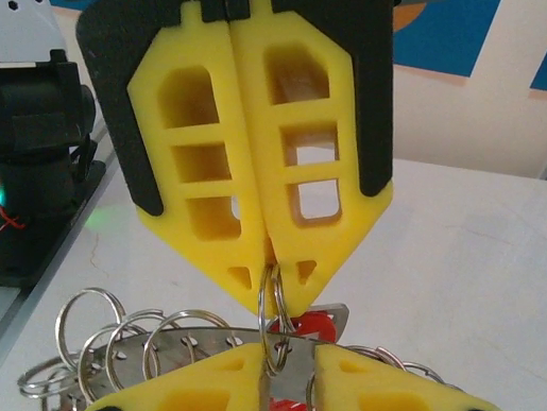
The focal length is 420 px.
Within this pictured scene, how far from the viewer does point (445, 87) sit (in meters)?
0.673

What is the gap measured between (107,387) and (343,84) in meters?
0.105

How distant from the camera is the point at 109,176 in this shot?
48.4cm

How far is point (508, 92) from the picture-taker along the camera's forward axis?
68.1 cm

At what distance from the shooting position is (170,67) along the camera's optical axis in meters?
0.073

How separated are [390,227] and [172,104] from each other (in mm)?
438

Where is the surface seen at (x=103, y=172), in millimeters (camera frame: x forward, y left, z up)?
(484, 194, 38)

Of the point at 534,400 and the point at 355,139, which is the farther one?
the point at 534,400

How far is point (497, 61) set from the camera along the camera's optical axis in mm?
652

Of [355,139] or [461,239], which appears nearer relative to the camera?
[355,139]

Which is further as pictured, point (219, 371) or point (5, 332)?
point (5, 332)

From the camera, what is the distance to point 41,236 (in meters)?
0.369

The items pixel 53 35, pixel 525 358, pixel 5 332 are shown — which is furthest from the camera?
pixel 525 358

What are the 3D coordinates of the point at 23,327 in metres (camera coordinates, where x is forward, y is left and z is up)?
(0.300, 0.179, -0.088)

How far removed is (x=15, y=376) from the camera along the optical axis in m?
0.266

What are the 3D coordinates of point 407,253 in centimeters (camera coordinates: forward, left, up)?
(44.8, -14.6, -5.2)

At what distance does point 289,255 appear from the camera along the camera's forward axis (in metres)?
0.088

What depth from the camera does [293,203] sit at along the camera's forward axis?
0.087 metres

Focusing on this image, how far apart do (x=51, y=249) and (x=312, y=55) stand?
35.3cm

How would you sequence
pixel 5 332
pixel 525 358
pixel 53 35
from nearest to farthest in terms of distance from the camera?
1. pixel 5 332
2. pixel 53 35
3. pixel 525 358

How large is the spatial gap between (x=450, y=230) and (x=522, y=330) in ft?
0.510

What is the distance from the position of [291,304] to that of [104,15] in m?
0.067
